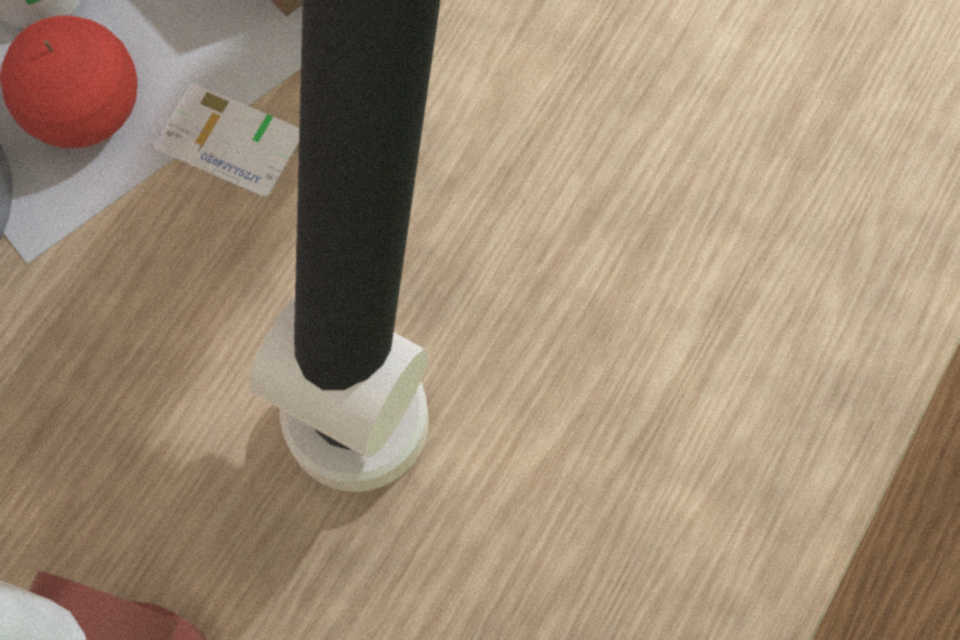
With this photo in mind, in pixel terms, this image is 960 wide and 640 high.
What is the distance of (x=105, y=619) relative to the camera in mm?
622

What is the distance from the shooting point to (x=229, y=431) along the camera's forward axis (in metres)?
0.816

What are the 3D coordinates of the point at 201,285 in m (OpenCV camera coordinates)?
(-0.177, -0.022, 0.848)

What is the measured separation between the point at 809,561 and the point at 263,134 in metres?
0.440

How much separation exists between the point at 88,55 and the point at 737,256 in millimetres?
425

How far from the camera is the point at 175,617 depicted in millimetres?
747

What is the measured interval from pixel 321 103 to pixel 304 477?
0.346 m

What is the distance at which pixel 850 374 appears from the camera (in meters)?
0.826

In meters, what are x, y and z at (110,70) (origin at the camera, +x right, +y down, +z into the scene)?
(-0.229, -0.155, 0.827)

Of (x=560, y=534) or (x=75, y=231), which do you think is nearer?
(x=560, y=534)

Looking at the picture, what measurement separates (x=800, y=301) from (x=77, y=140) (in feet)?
1.533

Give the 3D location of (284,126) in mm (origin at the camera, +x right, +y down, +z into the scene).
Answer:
(-130, -128, 883)

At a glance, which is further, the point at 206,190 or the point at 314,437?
the point at 206,190

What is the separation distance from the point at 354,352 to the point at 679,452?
0.249 m

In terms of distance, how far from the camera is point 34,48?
0.817m

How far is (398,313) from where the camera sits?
84.1 cm

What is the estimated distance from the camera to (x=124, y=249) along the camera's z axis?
85.6 cm

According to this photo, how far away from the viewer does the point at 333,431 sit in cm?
69.8

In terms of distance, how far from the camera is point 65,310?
84.3 centimetres

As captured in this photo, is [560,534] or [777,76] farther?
[777,76]

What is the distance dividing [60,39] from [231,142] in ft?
0.408
